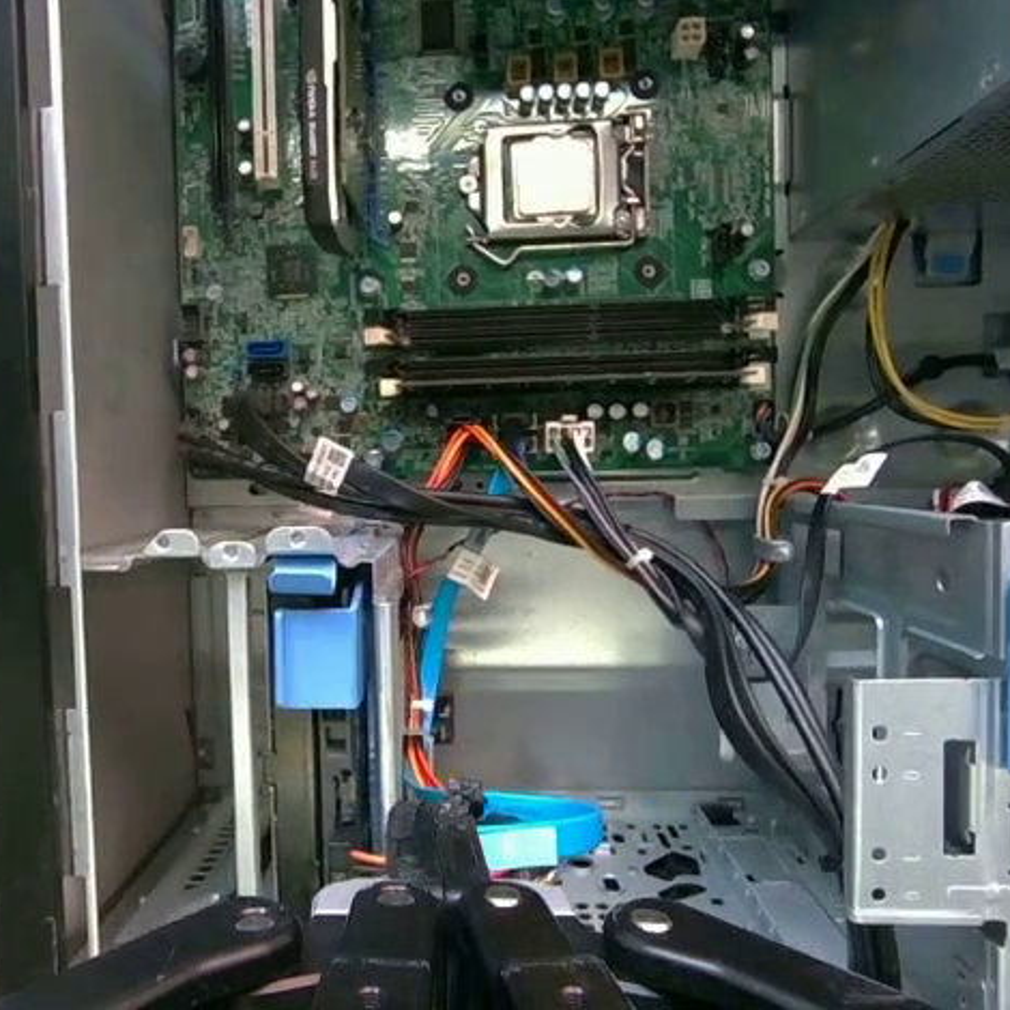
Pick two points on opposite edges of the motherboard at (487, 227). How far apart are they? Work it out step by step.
Actual size ≈ 24.1 cm
Endpoints: (181, 227), (772, 227)
Size in the image = 772 - 181 = 591 px
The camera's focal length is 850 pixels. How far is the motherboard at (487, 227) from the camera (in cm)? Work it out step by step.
Distance = focal length × actual size / size in the image = 850 × 24.1 / 591 = 34.7 cm
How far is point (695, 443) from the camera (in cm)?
34.6
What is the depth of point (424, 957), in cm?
9.9
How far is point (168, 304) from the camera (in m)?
0.352
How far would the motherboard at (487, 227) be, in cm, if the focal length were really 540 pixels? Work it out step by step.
Distance = focal length × actual size / size in the image = 540 × 24.1 / 591 = 22.0 cm
